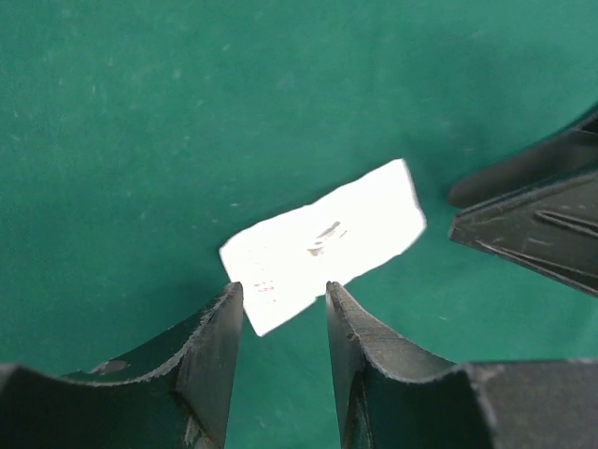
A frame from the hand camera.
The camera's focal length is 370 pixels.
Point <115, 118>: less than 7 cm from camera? No
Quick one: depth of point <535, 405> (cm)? 3.1 cm
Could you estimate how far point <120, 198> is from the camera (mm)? 156 mm
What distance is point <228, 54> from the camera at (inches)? 6.7 in
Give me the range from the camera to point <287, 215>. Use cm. 18.9 cm
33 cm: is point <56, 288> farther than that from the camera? No
